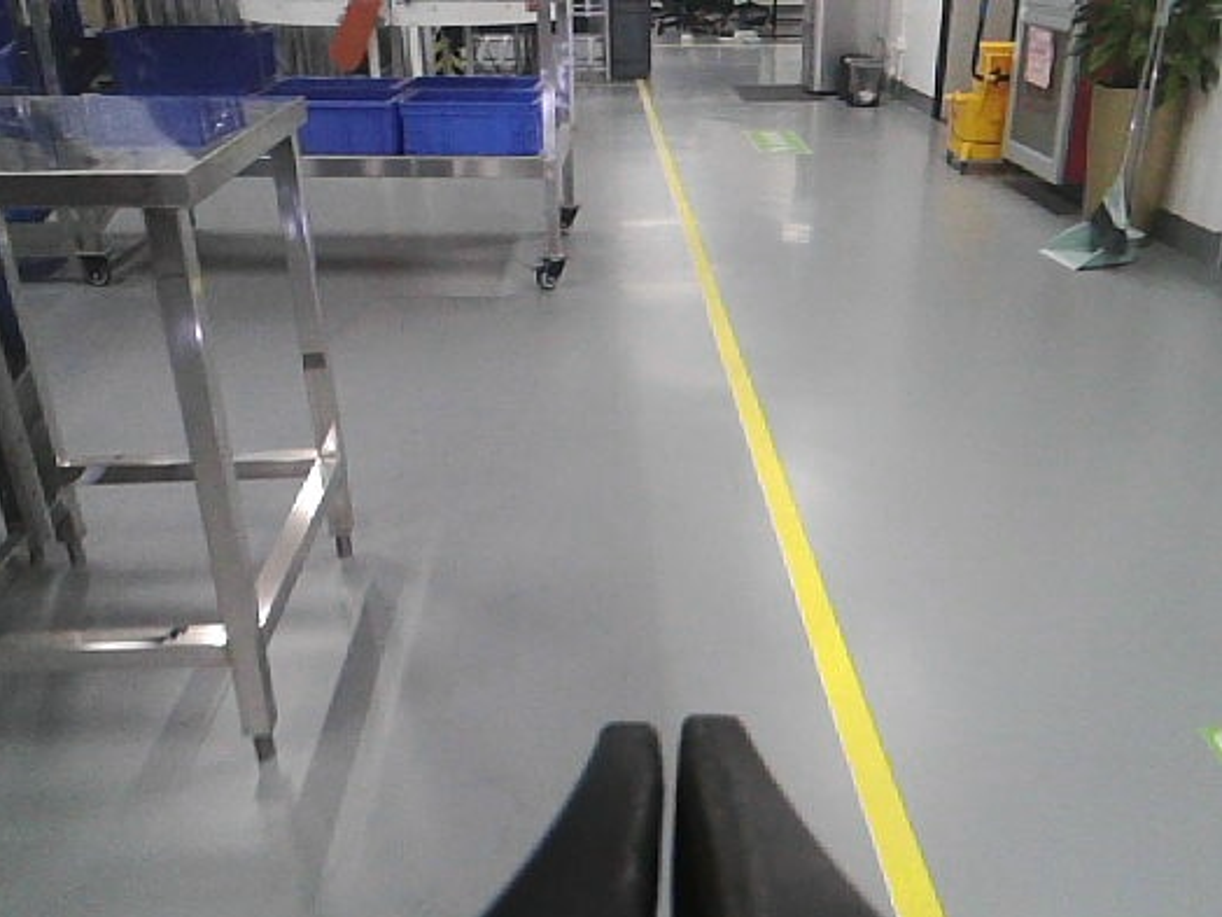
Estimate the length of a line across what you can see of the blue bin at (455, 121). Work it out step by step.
True span ≈ 40.9 cm
Edge pixels: (401, 120), (539, 123)
Span in the image = √((539 − 401)² + (123 − 120)²) = 138 px
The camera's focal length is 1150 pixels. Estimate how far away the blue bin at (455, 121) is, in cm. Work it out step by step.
Distance = focal length × true span ÷ span in the image = 1150 × 40.9 ÷ 138 = 340.8 cm
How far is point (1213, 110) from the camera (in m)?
3.743
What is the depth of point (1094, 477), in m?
2.371
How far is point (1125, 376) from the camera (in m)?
2.887
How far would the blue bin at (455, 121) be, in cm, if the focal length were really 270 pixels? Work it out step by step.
Distance = focal length × true span ÷ span in the image = 270 × 40.9 ÷ 138 = 80.0 cm
